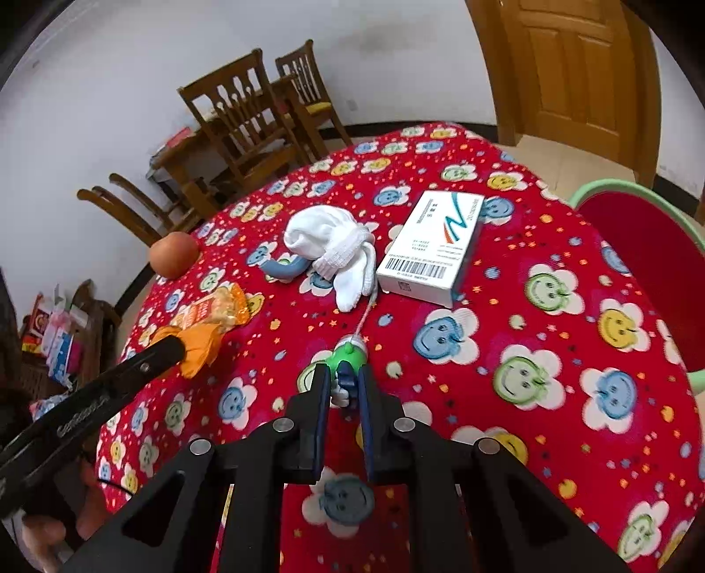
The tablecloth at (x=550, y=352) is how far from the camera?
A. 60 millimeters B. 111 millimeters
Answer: B
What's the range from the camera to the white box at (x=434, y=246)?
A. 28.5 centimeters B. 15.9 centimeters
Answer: B
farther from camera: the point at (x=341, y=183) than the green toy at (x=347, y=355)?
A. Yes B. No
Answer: A
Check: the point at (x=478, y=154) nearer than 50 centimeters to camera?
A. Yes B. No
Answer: A
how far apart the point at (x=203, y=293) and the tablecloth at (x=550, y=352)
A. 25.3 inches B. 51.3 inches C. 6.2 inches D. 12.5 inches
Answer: D
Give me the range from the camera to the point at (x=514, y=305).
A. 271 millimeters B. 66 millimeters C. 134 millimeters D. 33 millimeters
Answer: C
